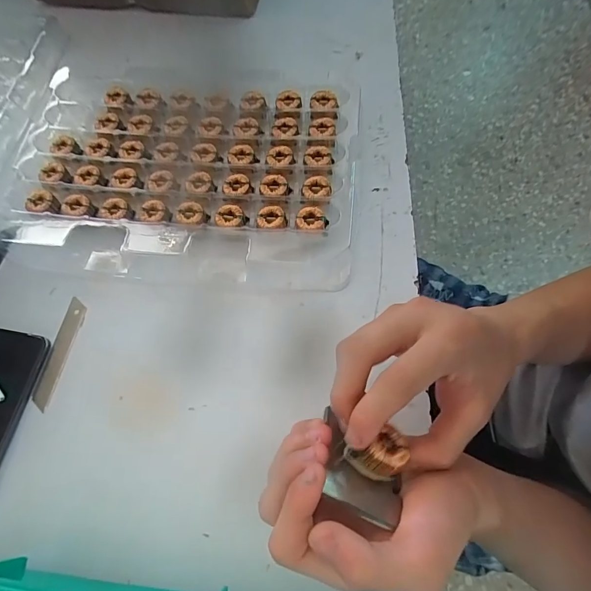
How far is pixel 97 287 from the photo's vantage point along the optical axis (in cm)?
35.3

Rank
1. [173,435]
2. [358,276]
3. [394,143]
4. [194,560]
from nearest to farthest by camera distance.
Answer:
[194,560]
[173,435]
[358,276]
[394,143]

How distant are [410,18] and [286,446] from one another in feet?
4.883

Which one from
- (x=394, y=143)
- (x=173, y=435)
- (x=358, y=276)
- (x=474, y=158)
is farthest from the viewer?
(x=474, y=158)

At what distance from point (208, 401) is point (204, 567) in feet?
0.380

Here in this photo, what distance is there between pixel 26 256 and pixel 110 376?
156 millimetres

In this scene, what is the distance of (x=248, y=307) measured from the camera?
0.341m

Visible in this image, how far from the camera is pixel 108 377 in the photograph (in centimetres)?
32.1

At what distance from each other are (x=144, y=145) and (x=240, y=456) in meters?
0.326

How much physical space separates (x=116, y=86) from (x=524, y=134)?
1.256 meters

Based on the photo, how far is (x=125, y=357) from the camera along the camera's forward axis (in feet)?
1.067

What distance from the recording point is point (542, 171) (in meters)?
1.170

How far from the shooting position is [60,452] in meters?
0.302

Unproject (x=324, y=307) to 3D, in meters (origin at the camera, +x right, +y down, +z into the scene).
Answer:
(0.025, 0.011, 0.335)

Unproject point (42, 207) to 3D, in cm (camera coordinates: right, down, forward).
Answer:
(-24.5, -8.4, 36.1)

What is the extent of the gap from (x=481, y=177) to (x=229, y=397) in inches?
46.05

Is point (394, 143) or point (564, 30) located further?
point (564, 30)

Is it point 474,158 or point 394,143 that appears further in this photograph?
point 474,158

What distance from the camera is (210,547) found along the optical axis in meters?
0.268

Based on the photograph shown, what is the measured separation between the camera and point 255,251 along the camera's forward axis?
346 mm

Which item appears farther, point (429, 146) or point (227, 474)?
point (429, 146)

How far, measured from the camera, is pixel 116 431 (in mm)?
306

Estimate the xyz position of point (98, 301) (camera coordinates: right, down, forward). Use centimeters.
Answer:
(-18.5, 0.6, 34.8)
